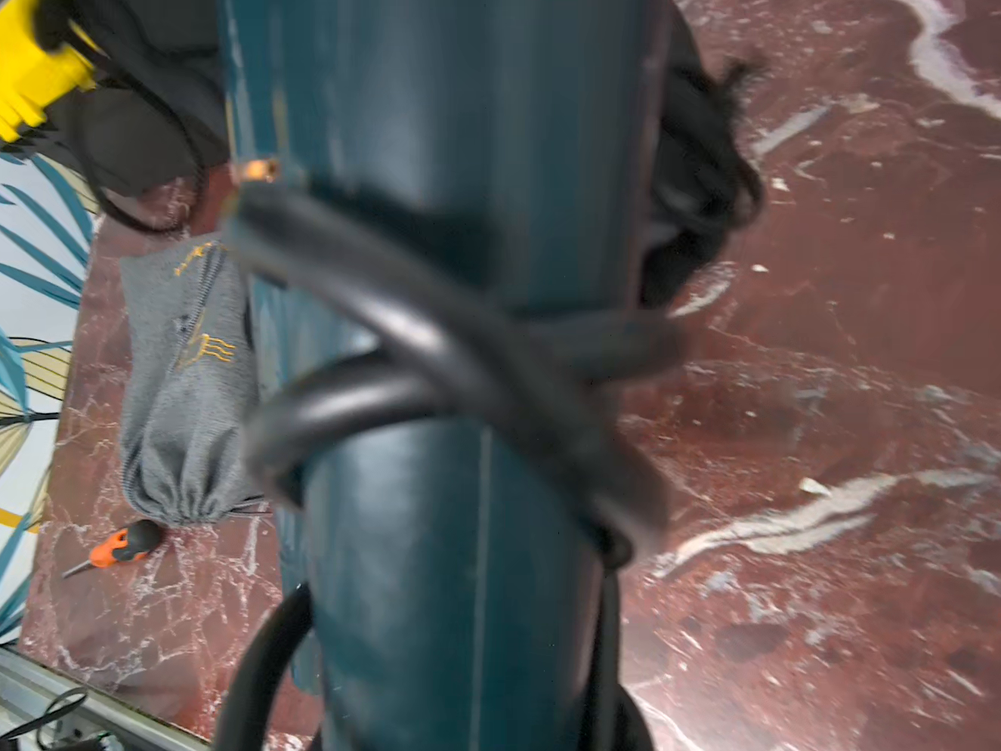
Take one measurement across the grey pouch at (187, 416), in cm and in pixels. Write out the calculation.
Real size ≈ 20.3 cm
Edge pixels: (186, 241), (188, 524)
Size in pixels = √((188 − 186)² + (524 − 241)²) = 283 px
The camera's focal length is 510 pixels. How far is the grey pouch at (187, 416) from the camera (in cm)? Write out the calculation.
Depth = focal length × real size / size in pixels = 510 × 20.3 / 283 = 36.6 cm
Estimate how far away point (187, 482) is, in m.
0.344
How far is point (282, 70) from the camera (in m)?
0.050
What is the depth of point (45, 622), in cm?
56.7
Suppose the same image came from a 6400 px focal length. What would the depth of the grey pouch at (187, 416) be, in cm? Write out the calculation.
Depth = focal length × real size / size in pixels = 6400 × 20.3 / 283 = 459.1 cm
